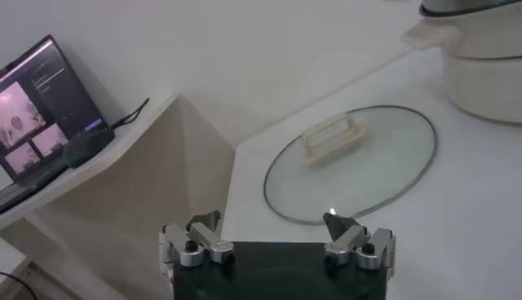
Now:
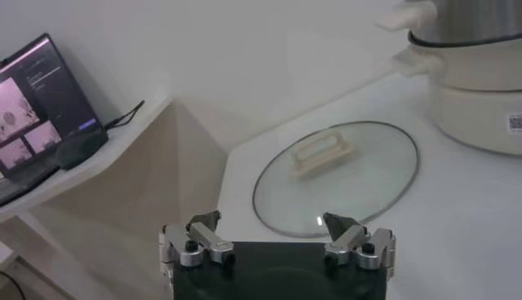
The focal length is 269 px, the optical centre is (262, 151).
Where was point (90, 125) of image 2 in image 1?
[96, 126]
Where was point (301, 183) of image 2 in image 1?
[313, 171]
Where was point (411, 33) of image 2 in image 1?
[423, 5]
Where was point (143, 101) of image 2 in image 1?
[148, 98]
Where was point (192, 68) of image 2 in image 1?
[195, 63]
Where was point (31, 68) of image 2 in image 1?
[36, 72]
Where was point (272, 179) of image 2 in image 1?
[282, 170]
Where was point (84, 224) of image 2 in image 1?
[94, 227]
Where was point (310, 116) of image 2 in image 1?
[317, 106]
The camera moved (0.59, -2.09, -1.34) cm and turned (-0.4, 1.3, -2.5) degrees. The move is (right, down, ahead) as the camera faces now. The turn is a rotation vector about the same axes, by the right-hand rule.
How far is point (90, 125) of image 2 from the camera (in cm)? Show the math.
In image 1: (96, 126)
Lens distortion: small
With the camera's turn undone = (96, 126) rotated by (0.4, -1.3, 2.5) degrees = (89, 116)
Disparity in y = 116 − 125 = -9 px, too small to triangulate
Depth ≈ 67.2 cm
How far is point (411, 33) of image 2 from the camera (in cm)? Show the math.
In image 1: (423, 5)
Lens distortion: small
With the camera's turn undone = (423, 5) rotated by (0.4, -1.3, 2.5) degrees = (422, 12)
Disparity in y = 12 − 33 = -21 px
Pixels from centre = 12 − 151 = -139 px
Depth = (focal length × move down − pixels from centre × move ahead) / disparity = (269 × (-2.09) − (-139) × (-1.34)) / (-21) = (-562.21 − 186.26) / (-21) = -748.47 / (-21) = 35.6 cm
